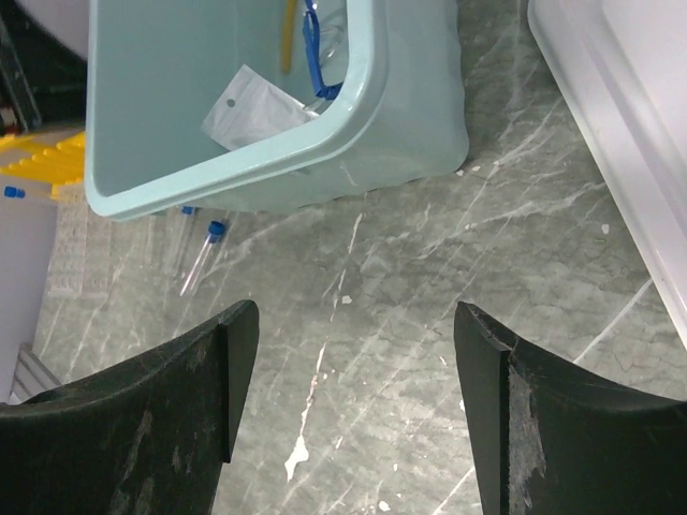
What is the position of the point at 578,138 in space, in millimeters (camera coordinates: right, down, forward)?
(130, -66, 249)

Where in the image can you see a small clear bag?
(253, 113)

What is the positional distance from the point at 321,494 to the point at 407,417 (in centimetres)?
9.9

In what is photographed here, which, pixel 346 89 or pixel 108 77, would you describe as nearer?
pixel 346 89

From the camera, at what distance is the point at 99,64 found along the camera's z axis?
0.964ft

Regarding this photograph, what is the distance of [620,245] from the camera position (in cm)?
23.3

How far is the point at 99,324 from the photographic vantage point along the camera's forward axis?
570 mm

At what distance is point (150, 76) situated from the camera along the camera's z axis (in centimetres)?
31.7

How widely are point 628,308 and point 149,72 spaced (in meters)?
0.326

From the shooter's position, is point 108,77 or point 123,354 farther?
point 123,354

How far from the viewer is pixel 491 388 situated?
0.330ft

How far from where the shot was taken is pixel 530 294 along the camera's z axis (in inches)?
10.25

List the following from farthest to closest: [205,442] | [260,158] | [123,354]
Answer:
1. [123,354]
2. [260,158]
3. [205,442]

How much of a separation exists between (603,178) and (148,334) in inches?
17.70

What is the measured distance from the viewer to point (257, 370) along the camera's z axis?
395 millimetres

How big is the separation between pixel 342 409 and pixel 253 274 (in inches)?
5.53

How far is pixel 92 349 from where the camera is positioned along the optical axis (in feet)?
1.889

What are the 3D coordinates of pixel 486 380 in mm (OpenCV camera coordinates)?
(33, 28, 105)
